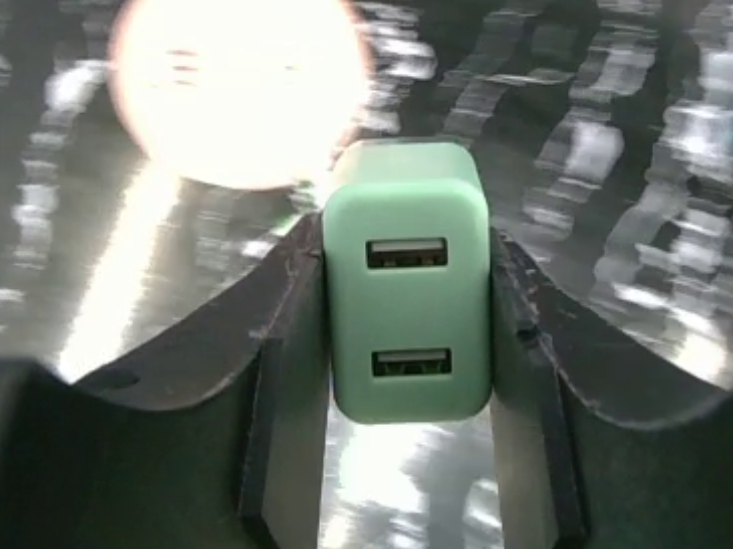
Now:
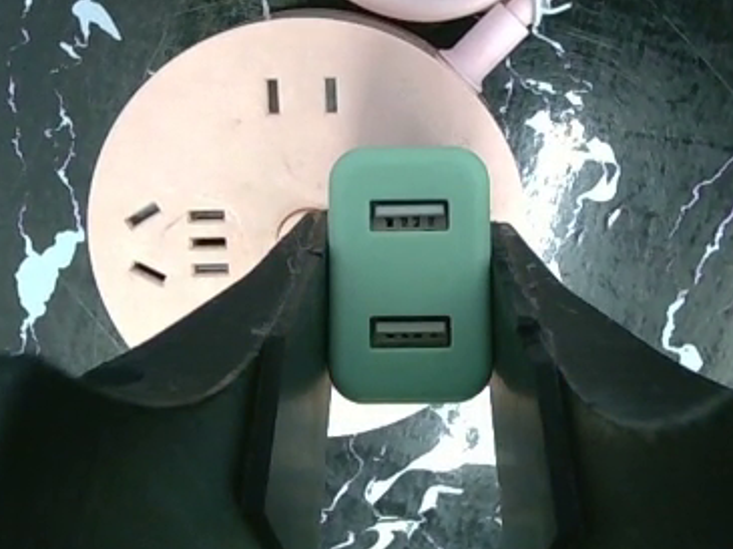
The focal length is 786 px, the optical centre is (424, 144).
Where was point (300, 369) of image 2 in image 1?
on the gripper
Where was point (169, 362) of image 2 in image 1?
on the gripper
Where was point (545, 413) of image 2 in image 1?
on the gripper
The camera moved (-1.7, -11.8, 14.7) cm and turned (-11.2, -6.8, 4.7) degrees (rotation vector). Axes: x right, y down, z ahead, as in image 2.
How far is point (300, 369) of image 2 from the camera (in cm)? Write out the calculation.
Same point in image 1: it moves with the camera, so can't triangulate
Depth ≈ 10.7 cm
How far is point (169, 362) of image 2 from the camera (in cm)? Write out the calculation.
Same point in image 1: it moves with the camera, so can't triangulate
Depth ≈ 8.1 cm
